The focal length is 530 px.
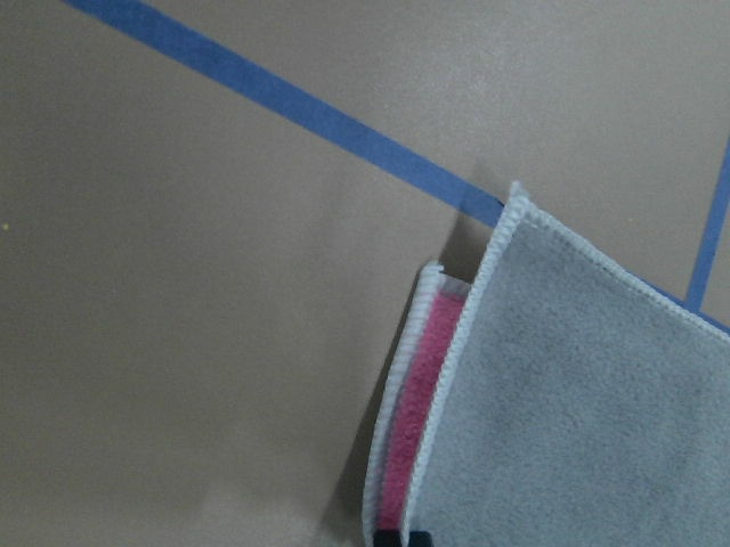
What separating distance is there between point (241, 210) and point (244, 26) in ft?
0.175

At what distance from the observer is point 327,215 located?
0.539 feet

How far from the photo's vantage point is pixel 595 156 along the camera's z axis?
0.201 meters

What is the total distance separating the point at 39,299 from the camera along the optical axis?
0.450 ft

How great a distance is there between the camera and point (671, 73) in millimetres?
215

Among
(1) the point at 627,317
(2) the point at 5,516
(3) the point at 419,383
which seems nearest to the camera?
(2) the point at 5,516

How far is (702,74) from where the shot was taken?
22.1 centimetres

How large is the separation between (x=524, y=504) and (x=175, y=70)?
0.182 metres

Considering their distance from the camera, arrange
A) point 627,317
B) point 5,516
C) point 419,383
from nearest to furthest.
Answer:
point 5,516 → point 419,383 → point 627,317

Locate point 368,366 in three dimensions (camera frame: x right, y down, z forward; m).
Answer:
(0.001, 0.029, 0.170)

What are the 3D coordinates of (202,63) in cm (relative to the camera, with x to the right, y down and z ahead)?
(-4.6, -6.0, 15.0)

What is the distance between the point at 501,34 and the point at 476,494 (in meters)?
0.160

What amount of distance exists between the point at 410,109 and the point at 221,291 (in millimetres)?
84

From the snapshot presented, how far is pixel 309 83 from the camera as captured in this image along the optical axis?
0.529 ft

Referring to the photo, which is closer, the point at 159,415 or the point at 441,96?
the point at 159,415

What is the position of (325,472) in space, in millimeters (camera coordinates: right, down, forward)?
(-12, 62, 166)

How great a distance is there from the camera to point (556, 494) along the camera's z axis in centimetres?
19.5

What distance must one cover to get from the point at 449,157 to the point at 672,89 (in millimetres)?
110

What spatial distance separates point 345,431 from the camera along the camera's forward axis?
0.168 meters

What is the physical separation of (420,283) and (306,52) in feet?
0.263

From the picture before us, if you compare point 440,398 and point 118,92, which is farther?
point 440,398

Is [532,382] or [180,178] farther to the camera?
[532,382]

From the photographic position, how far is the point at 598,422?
0.655ft
